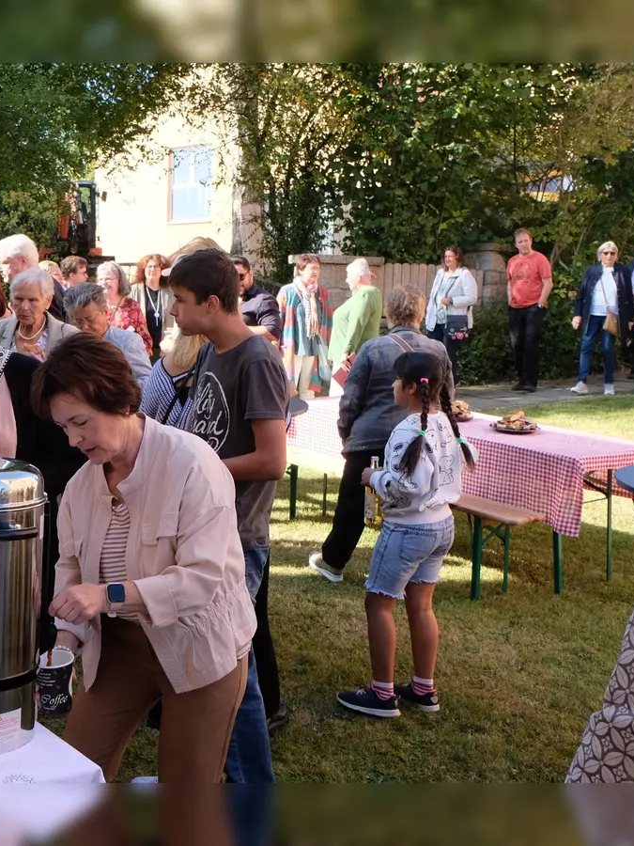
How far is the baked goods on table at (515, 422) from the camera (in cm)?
694.9
